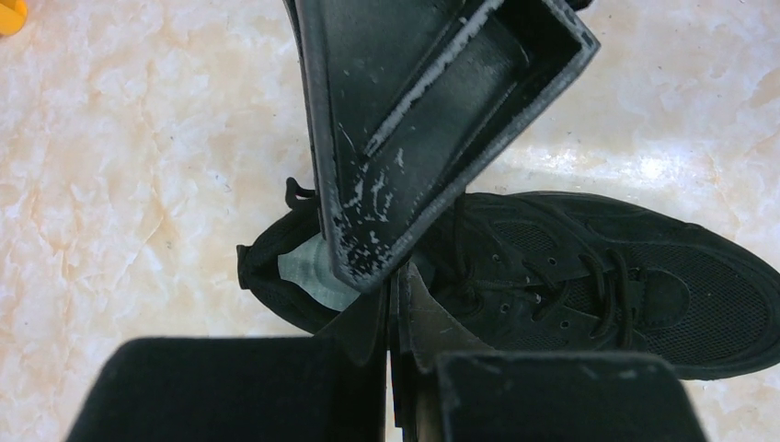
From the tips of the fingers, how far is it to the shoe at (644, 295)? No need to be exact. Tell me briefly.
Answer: The shoe at (644, 295) is located 12 cm from the end effector's fingertips.
